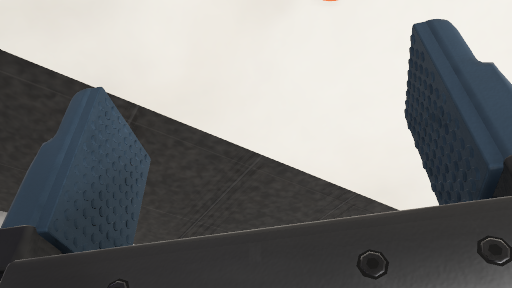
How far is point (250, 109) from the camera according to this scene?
52.8cm

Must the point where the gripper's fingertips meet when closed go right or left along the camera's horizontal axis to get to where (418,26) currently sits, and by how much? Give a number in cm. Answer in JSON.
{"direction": "right", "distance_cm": 4.3}

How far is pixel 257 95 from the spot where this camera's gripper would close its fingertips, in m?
0.382

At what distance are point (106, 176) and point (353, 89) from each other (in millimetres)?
429

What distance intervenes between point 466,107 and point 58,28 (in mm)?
454

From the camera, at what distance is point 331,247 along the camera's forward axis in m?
0.064

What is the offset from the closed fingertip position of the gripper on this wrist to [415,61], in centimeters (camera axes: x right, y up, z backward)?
(4.4, 0.9, 1.9)

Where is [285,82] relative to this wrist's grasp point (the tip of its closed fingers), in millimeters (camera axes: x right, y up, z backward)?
(36, 64, -363)

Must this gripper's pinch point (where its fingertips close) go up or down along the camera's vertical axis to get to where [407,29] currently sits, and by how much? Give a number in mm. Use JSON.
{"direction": "up", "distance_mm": 115}

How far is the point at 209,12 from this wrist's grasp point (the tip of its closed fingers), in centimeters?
32.1

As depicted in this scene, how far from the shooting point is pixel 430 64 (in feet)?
0.326

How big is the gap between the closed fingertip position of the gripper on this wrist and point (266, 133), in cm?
43.3

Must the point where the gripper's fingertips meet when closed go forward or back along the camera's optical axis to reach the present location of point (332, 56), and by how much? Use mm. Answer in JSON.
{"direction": "forward", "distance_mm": 334}

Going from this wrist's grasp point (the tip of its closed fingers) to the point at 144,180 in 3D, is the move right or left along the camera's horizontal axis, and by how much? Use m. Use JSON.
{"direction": "left", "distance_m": 0.042}

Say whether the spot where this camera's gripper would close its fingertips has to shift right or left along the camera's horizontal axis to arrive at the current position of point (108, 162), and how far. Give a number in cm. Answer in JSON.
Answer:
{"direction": "left", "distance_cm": 4.7}

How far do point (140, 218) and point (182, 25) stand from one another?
6.453 ft

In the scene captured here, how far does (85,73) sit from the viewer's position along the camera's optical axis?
0.480 m

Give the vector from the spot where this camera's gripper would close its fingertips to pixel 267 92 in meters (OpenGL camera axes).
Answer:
(0.013, 0.053, -0.375)

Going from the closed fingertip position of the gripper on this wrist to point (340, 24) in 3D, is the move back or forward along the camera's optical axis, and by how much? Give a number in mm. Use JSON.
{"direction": "forward", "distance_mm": 303}

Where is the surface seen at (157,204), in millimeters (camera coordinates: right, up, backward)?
(-537, -330, -2122)
